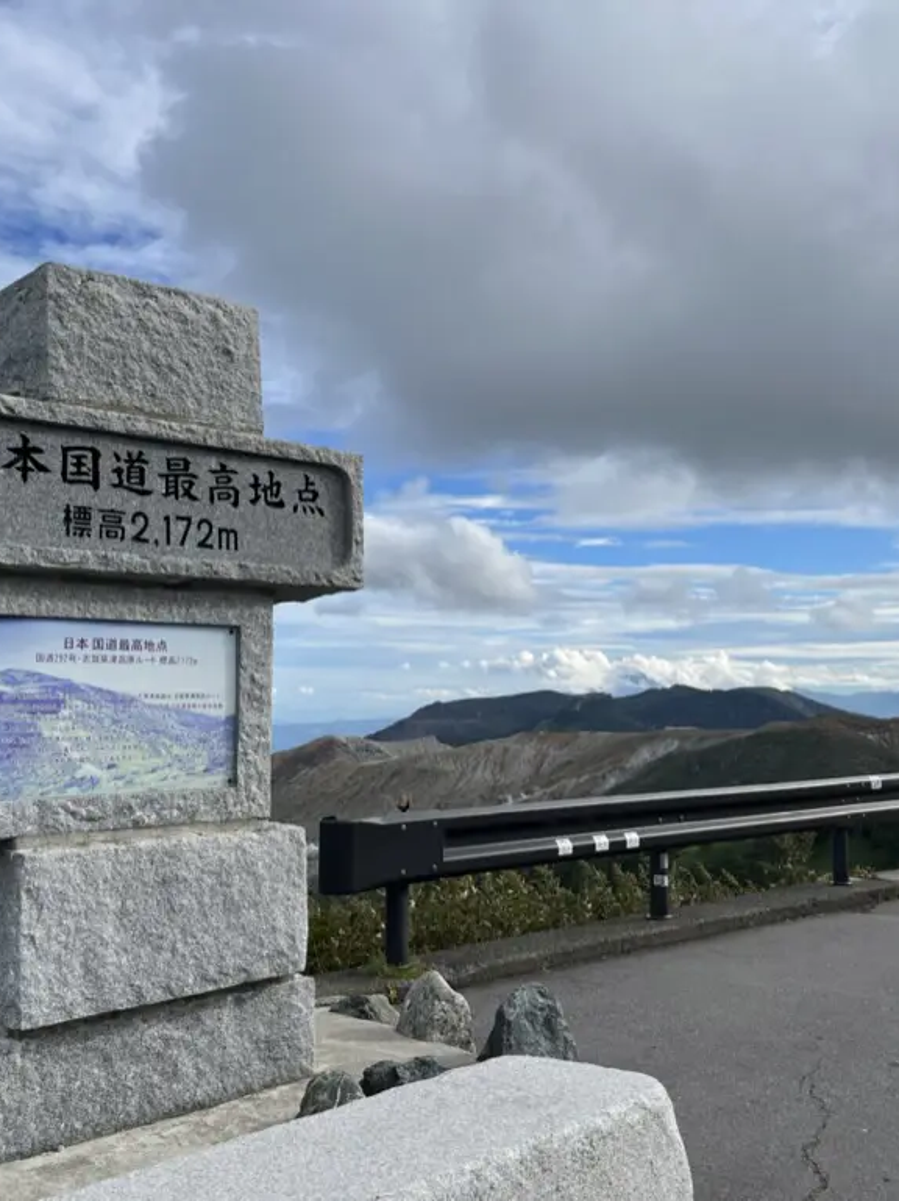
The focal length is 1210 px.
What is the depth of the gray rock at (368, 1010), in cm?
600.0
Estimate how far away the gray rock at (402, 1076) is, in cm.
423.0
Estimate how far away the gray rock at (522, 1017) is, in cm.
457.8
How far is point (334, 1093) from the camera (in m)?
4.109
